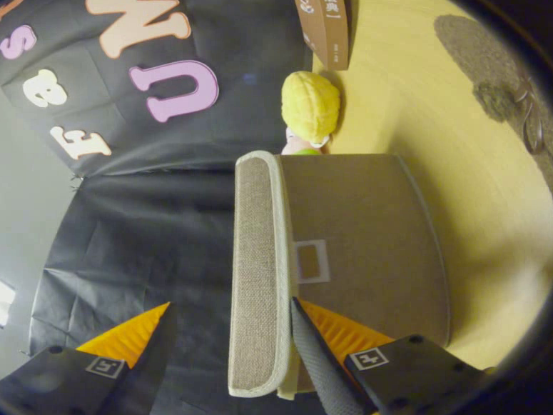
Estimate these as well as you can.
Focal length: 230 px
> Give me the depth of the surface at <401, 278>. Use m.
About 0.173 m from the camera.
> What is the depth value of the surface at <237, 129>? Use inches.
It's 35.6 in away.
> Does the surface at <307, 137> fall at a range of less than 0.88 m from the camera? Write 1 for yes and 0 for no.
1
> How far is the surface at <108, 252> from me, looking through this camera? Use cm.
The camera is 83.2 cm from the surface at <108, 252>.
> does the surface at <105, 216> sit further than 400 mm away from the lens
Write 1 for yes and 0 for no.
1
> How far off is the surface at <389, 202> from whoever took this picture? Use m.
Estimated at 0.216 m.
